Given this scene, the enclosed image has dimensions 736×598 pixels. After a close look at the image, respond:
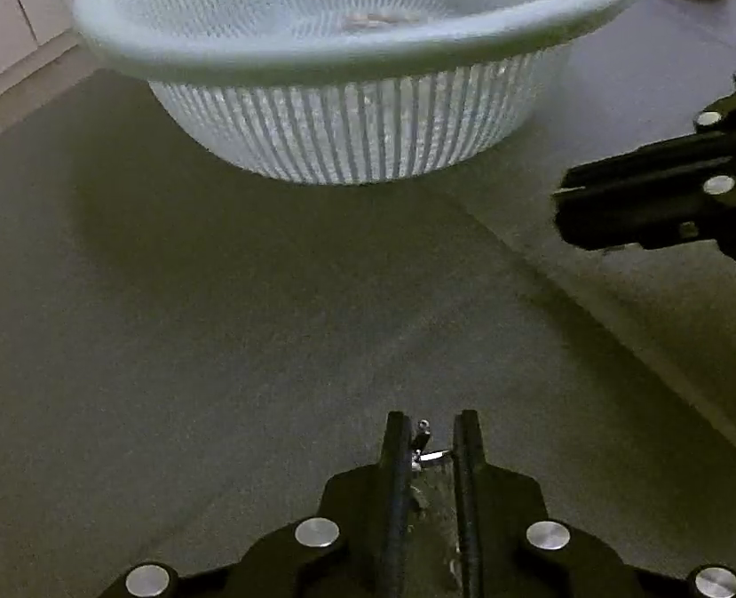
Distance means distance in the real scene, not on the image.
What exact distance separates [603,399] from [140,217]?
15.1 centimetres

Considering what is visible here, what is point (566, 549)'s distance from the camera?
66 mm

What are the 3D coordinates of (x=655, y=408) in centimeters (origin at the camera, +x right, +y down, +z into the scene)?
(7.0, 2.7, 12.0)

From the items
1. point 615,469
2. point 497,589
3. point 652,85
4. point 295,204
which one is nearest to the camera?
point 497,589

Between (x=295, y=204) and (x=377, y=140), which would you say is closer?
(x=377, y=140)

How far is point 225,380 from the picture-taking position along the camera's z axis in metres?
0.137

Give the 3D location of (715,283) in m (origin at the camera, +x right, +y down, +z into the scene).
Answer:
(0.101, -0.004, 0.136)

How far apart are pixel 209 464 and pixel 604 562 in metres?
0.094

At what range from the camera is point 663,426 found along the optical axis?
11.7 cm

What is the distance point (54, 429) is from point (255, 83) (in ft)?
0.350

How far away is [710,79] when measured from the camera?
189 mm

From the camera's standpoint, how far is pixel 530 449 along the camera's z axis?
0.390ft

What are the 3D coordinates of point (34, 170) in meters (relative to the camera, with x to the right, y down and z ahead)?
(-0.143, -0.053, 0.196)

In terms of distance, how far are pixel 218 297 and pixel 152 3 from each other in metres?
0.117

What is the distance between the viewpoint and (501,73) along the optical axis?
0.405ft

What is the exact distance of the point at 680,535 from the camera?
0.102 meters

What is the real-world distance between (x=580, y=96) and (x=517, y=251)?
8.2cm

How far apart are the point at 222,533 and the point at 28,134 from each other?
0.667ft

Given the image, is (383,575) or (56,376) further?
(56,376)

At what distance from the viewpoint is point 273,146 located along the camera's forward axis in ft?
0.498

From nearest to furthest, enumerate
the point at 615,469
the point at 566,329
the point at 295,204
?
the point at 615,469 → the point at 566,329 → the point at 295,204

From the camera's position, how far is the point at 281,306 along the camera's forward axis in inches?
5.78
